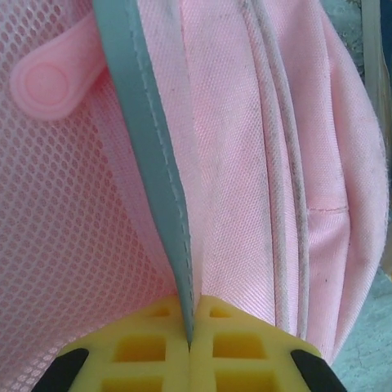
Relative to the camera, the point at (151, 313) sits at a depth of 0.079 meters.
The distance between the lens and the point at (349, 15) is 0.224 meters.
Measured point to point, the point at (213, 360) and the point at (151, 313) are 0.023 meters apart.
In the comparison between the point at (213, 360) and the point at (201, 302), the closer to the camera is the point at (213, 360).
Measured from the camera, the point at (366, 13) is 0.223 meters away.
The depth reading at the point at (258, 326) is 0.073 meters.
